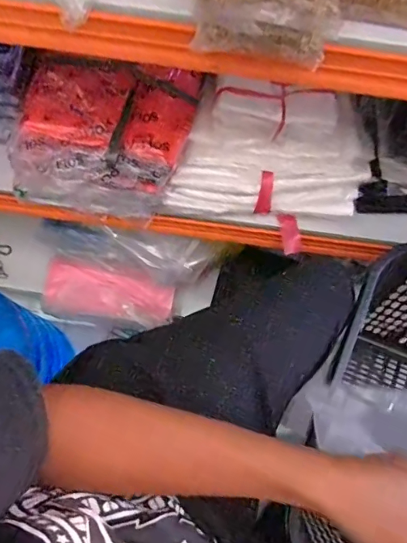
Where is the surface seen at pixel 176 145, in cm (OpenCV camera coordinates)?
(-3.6, -16.5, 57.3)

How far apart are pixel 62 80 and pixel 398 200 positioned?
1.612 ft

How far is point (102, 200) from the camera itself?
626mm

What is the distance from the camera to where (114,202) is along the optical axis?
627 millimetres

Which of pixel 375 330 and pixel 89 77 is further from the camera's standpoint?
pixel 375 330

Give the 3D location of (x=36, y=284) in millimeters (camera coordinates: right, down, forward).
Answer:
(-346, 28, 901)

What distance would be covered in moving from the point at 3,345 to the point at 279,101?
0.521m

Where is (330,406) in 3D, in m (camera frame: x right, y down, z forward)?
(0.141, 0.151, 0.485)

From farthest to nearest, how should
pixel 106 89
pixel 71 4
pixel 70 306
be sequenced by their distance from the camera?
pixel 70 306, pixel 106 89, pixel 71 4

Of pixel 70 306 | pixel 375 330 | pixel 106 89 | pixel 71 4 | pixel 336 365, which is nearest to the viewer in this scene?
pixel 71 4

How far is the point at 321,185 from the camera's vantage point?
61.5cm

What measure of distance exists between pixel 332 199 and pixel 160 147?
256mm

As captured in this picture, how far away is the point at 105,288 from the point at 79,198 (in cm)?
29.5

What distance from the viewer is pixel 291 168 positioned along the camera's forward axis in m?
0.607

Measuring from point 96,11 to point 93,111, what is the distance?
21.8 cm

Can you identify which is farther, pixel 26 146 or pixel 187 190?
pixel 187 190

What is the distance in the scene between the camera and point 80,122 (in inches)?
22.08

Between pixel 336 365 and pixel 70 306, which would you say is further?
pixel 70 306

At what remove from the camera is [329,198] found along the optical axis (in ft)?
2.052

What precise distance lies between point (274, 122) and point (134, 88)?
7.28 inches

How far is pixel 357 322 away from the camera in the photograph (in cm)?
52.3

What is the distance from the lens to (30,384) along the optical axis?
0.272 metres

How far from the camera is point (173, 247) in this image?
0.734 metres
